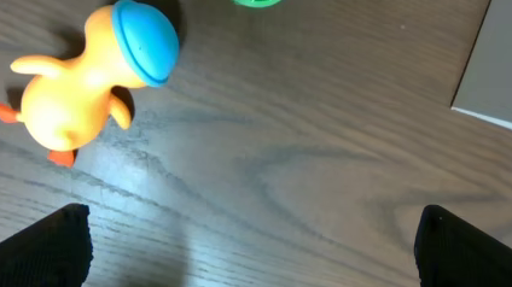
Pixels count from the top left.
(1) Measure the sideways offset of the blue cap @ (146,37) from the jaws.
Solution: Left by 2.2 inches
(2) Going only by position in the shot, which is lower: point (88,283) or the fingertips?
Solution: Point (88,283)
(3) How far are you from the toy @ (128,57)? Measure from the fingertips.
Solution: 5.6 inches
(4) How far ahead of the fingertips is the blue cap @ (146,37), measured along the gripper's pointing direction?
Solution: 5.3 inches
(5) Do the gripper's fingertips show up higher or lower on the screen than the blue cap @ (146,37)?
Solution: Lower
